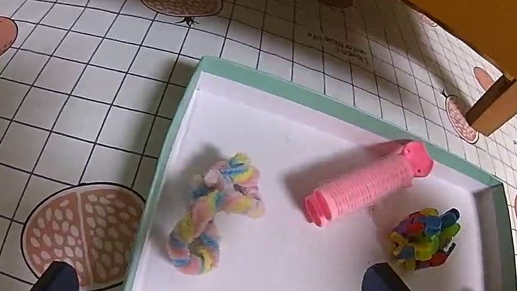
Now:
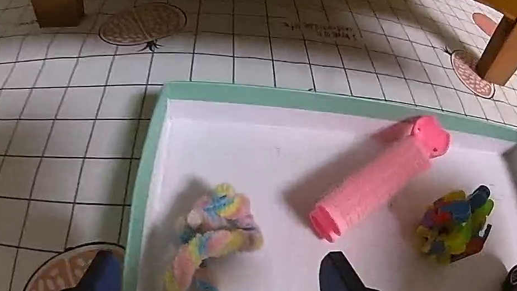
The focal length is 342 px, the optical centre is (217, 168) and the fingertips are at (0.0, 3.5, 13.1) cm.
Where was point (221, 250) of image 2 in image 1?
[231, 209]
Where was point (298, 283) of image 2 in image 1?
[287, 254]
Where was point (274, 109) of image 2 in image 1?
[290, 103]
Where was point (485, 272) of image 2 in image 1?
[444, 284]
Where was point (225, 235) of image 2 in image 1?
[239, 197]
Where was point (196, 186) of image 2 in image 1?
[212, 153]
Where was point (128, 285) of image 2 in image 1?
[144, 225]
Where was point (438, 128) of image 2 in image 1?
[425, 154]
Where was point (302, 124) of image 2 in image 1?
[311, 122]
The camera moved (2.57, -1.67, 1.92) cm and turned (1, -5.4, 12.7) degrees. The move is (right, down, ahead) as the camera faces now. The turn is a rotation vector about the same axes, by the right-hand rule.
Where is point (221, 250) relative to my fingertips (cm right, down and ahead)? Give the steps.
Same point in image 1: (231, 209)
Lens distortion: small
With the camera's turn undone = (231, 209) rotated by (-1, 5.4, -12.7) degrees = (273, 208)
Parallax in x = 273 - 221 = 52 px
Pixels from centre = 273 - 217 = 56 px
Depth = (focal length * move right - pixels from centre * move ahead) / parallax = (342 * 2.57 - 56 * 1.92) / 52 = (878.94 - 107.52) / 52 = 771.42 / 52 = 14.8 cm
Right of the camera = (x - centre x) * depth / focal length = (221 - 217) * 14.8 / 342 = 0.2 cm
Down from the camera = (y - centre y) * depth / focal length = (250 - 168) * 14.8 / 342 = 3.5 cm
Offset = (right, down, depth) - fingertips = (0.2, 3.5, 14.8) - (0.0, 3.5, 13.1) = (0.2, 0.0, 1.7) cm
Between the fingers? no
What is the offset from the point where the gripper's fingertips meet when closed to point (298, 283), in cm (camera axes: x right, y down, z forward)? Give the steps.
Same point in image 1: (287, 254)
Lens distortion: small
With the camera's turn undone = (287, 254) rotated by (-1, 5.4, -12.7) degrees = (340, 241)
Parallax in x = 340 - 298 = 42 px
Pixels from centre = 340 - 217 = 123 px
Depth = (focal length * move right - pixels from centre * move ahead) / parallax = (342 * 2.57 - 123 * 1.92) / 42 = (878.94 - 236.16) / 42 = 642.78 / 42 = 15.3 cm
Right of the camera ~ 3.8 cm
Down from the camera ~ 5.5 cm
Offset = (right, down, depth) - fingertips = (3.8, 5.5, 15.3) - (0.0, 3.5, 13.1) = (3.8, 2.0, 2.2) cm
Between the fingers? no
